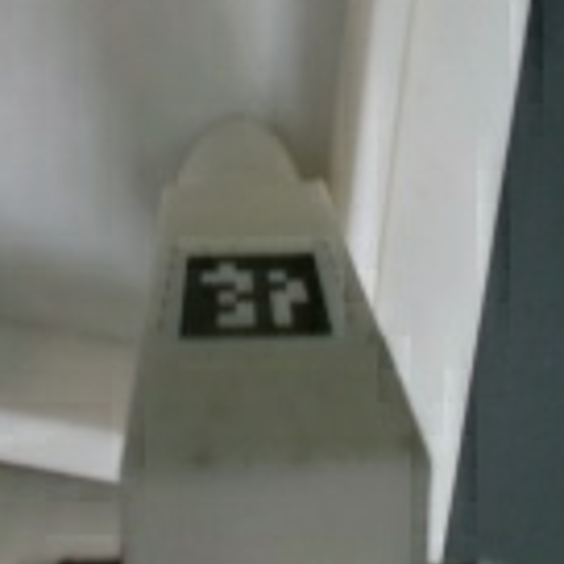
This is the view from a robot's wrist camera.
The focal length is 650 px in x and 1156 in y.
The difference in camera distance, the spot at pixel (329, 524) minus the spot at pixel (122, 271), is -9 centimetres.
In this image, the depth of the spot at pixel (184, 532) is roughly 6 centimetres.
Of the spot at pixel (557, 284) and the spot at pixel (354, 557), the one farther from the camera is the spot at pixel (557, 284).
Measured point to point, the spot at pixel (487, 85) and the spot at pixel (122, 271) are 8 centimetres apart.
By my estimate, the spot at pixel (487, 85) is 13 centimetres from the camera.
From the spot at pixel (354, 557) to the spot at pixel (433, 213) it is 7 centimetres.
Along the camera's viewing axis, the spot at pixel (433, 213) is 13 centimetres out.
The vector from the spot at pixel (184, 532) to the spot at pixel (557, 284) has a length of 13 centimetres.
